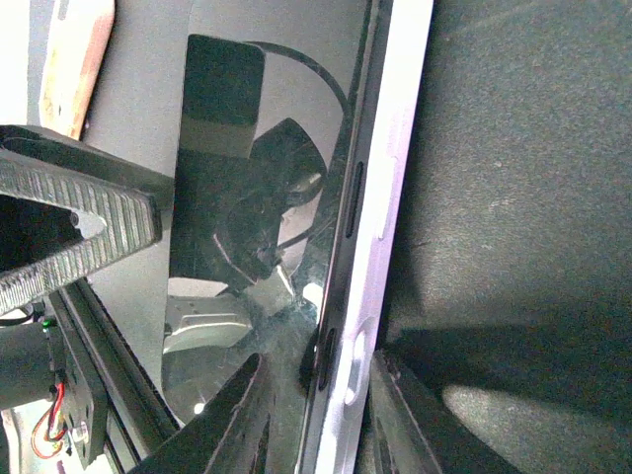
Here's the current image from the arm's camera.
Question: I'm checking: point (542,332) further than 10 centimeters from the camera? (Y/N)
Answer: N

Question: What is the depth value of point (264,373)?
Answer: The camera is 8.3 centimeters from point (264,373).

Question: Work out how far point (238,306) is from the camera's viewpoint.
Answer: Estimated at 12.1 centimeters.

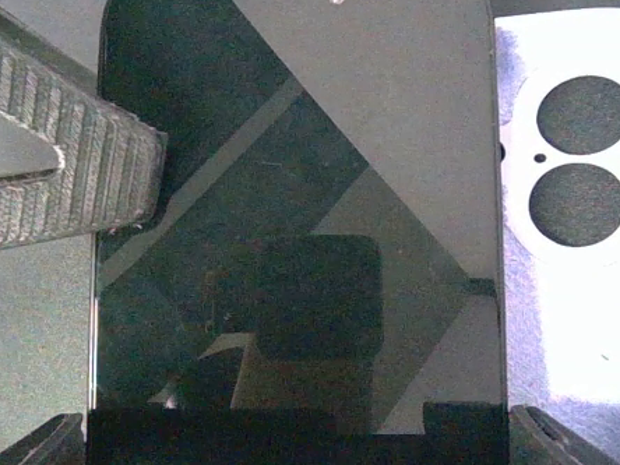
Question: I'm checking: point (70,52) further than 39 centimeters from the camera? (Y/N)
Answer: N

Question: What is the depth value of point (284,4)?
Answer: The camera is 9.9 centimeters from point (284,4).

Question: Work out how far point (351,70) is from the camera's viewpoint.
Answer: Estimated at 9.7 centimeters.

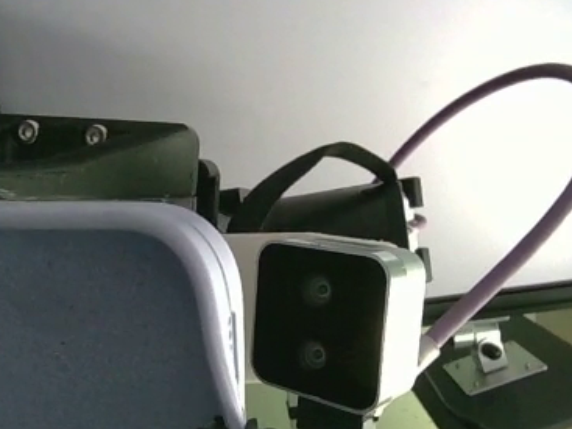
Question: I'm checking: point (86,275) further than 18 centimeters from the camera? (Y/N)
Answer: N

Question: What is the depth value of point (137,109)?
Answer: The camera is 75.6 centimeters from point (137,109).

Question: Work out how far point (186,186) is from the camera's viewpoint.
Answer: Estimated at 16.7 centimeters.

